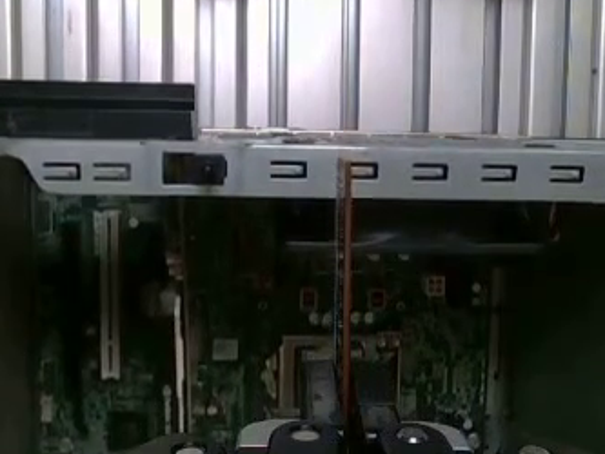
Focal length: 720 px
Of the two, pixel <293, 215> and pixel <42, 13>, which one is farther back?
pixel <42, 13>
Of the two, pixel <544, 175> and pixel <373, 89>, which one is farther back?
pixel <373, 89>
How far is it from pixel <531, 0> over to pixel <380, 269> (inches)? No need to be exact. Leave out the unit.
7
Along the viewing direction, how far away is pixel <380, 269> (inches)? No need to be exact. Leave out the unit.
15
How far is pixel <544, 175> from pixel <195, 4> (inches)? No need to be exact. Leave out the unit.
9
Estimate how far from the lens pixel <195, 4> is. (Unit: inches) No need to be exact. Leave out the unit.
15
